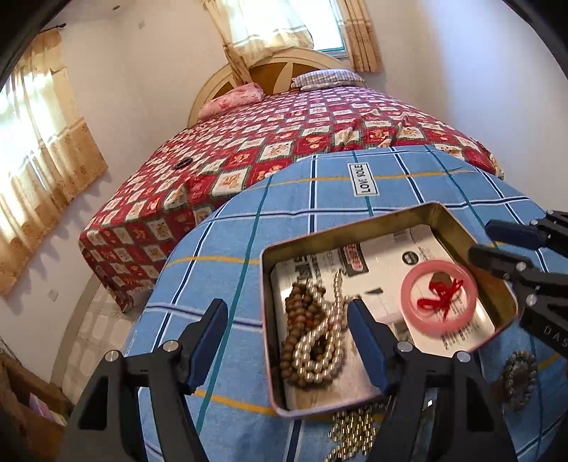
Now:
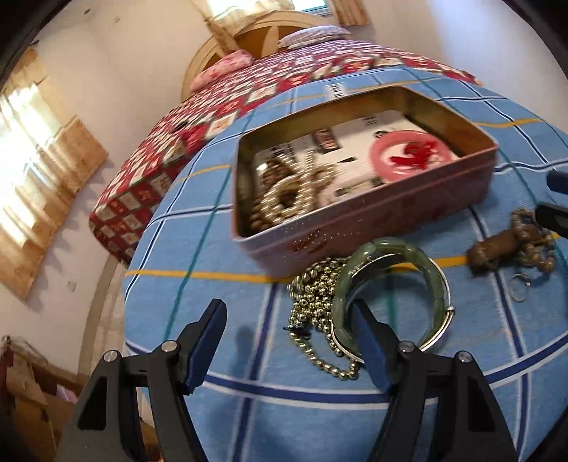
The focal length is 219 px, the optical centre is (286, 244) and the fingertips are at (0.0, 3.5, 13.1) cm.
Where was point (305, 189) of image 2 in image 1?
[335, 340]
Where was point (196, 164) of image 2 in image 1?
[204, 242]
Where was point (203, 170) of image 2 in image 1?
[214, 257]
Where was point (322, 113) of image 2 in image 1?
[354, 228]
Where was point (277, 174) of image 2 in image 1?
[306, 310]
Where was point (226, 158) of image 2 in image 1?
[241, 249]
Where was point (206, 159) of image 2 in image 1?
[216, 239]
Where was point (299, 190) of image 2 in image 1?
[328, 338]
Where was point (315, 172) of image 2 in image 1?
[342, 310]
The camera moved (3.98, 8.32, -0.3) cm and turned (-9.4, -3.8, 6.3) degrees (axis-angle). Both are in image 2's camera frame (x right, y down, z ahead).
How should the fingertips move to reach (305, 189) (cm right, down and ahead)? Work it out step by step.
Match in image 1: (335, 340)
Lens distortion: too large to triangulate
Depth ≈ 16.1 cm
Right of the camera = (x − centre x) × depth ÷ focal length = (305 − 286) × 16.1 ÷ 219 = 1.4 cm
Down from the camera = (y − centre y) × depth ÷ focal length = (189 − 244) × 16.1 ÷ 219 = -4.0 cm
Offset = (right, down, depth) − fingertips = (1.4, -4.0, 16.1) − (0.0, 3.5, 13.1) = (1.4, -7.5, 3.0) cm
Would closing now pinch that exact spot? no
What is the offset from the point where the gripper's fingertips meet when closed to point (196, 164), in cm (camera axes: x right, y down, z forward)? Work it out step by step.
Match in image 1: (204, 242)
Lens distortion: too large to triangulate
Depth ≈ 29.7 cm
Right of the camera ≈ -13.7 cm
Down from the camera ≈ -12.2 cm
Offset = (right, down, depth) − fingertips = (-13.7, -12.2, 29.7) − (0.0, 3.5, 13.1) = (-13.7, -15.7, 16.6) cm
Would closing now pinch that exact spot? no
